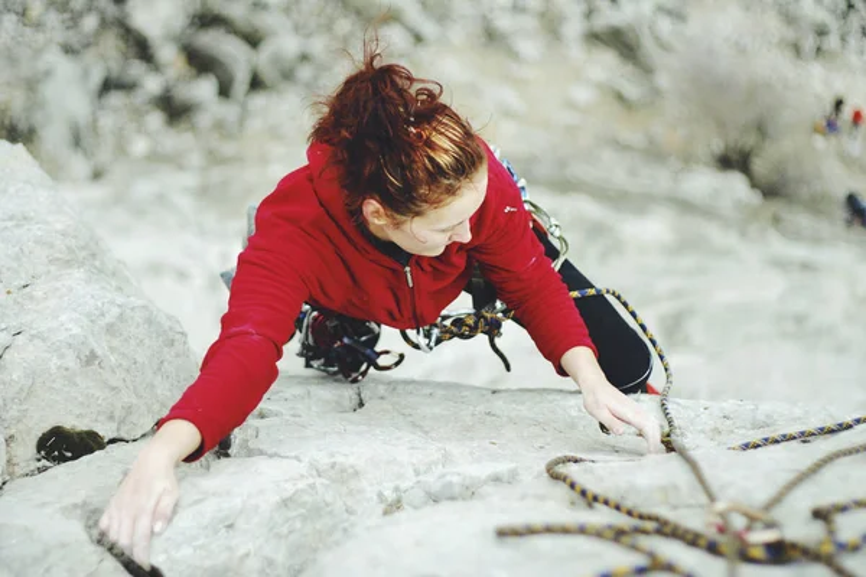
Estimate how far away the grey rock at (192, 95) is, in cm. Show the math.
Edge pixels: (160, 109), (218, 82)
Real size ≈ 41.5 cm
Apparent size = sqrt((218 - 160)^2 + (109 - 82)^2) = 64 px
Focal length ≈ 790 px
Distance from the camera = focal length * real size / apparent size = 790 * 41.5 / 64 = 512.3 cm
